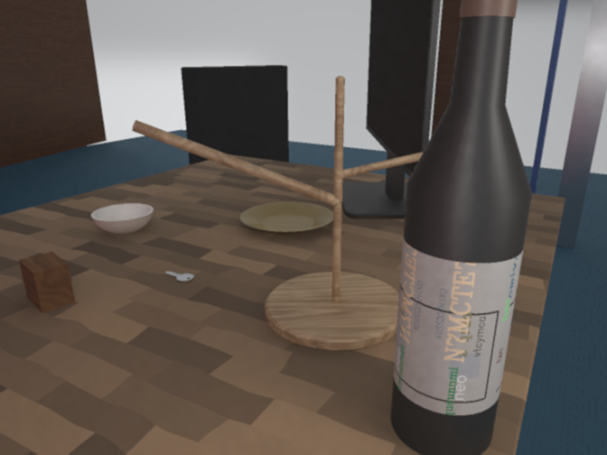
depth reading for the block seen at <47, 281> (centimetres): 52.1
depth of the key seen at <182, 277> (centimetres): 59.5
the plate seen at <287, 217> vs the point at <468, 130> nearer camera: point at <468, 130>
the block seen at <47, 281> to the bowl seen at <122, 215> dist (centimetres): 28.5
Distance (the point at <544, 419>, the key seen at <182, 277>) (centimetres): 120.7
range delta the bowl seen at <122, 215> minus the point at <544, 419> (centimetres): -52.8
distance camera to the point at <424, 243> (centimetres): 28.6
